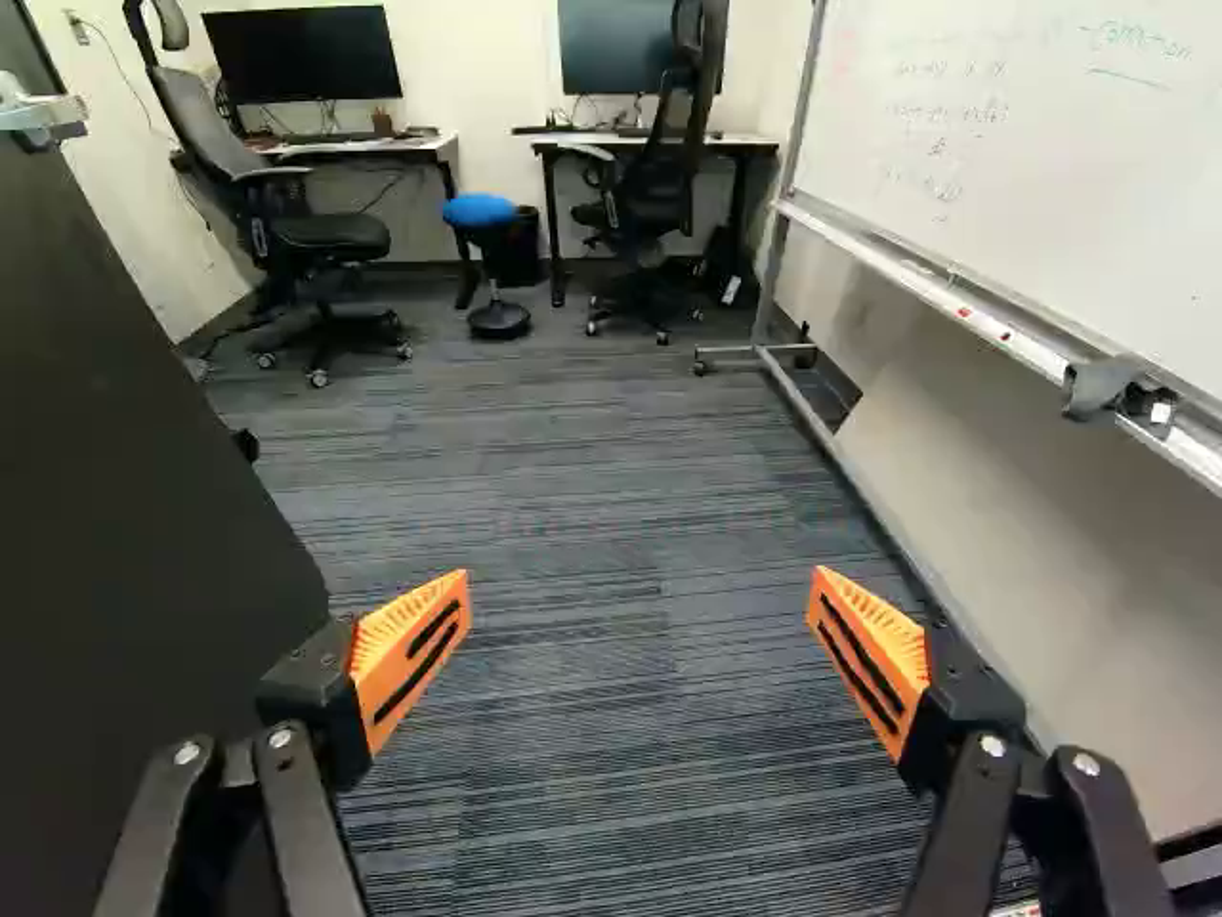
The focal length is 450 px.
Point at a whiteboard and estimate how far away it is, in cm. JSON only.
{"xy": [1033, 142], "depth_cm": 75.6}
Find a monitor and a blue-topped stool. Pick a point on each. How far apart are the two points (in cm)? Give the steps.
Monitor: pixel (325, 52), depth ≈ 207.2 cm
Blue-topped stool: pixel (485, 218), depth ≈ 191.0 cm
Gap in the image plane ≈ 122.4 cm
Depth gap = 207.2 - 191.0 = 16.2 cm
Straight-line distance = sqrt(gap in the image plane^2 + depth gap^2) = sqrt(122.4^2 + 16.2^2) = 123.5 cm
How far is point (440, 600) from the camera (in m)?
0.169
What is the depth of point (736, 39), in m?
2.333
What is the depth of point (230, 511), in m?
0.828
